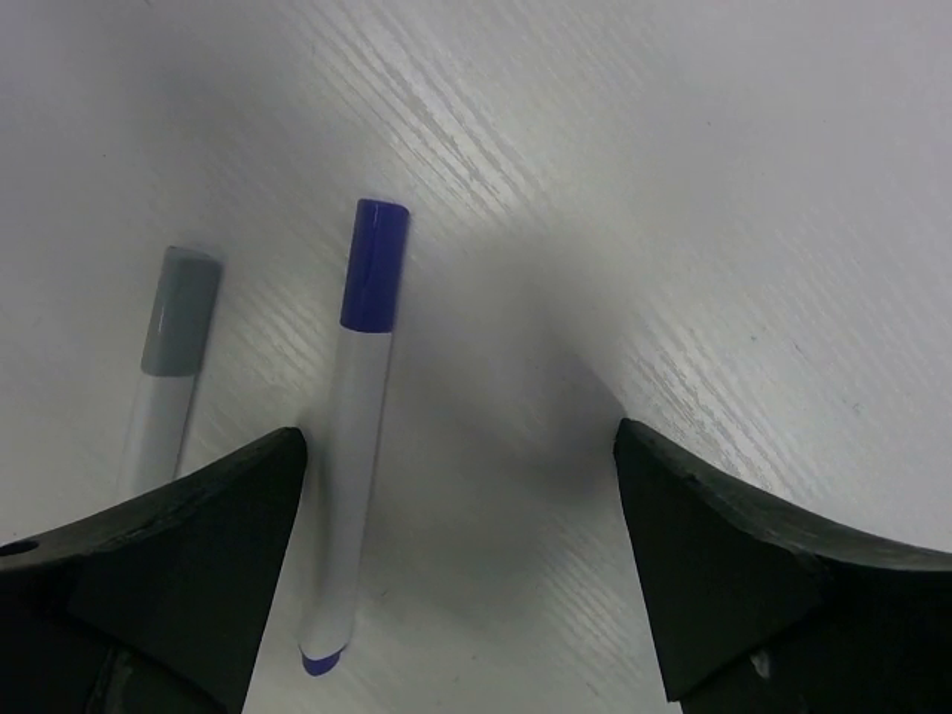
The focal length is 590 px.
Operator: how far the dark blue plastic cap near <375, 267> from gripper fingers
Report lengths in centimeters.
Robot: Close to 4.7cm.
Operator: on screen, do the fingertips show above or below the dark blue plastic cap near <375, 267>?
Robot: The fingertips appear below the dark blue plastic cap near <375, 267> in the image.
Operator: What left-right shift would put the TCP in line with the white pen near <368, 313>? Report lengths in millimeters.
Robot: Roughly 21mm to the left.
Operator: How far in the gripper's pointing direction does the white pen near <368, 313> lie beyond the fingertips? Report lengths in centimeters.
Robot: Approximately 1.7cm.
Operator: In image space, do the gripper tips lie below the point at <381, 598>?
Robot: No.
